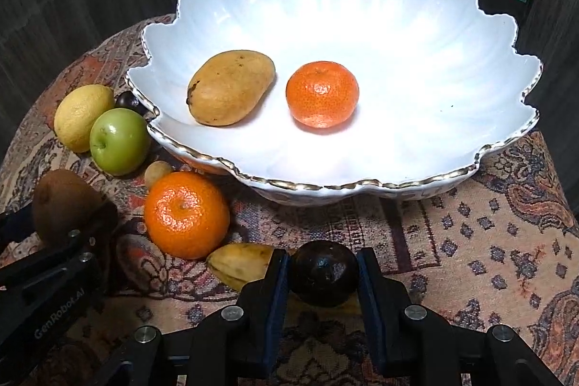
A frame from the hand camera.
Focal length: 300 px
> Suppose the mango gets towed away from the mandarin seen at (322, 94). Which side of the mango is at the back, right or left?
right
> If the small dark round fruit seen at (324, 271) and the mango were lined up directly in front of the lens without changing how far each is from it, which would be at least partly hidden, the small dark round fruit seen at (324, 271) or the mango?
the mango
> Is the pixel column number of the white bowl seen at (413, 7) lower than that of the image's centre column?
no
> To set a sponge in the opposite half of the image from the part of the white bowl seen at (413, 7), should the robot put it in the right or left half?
left
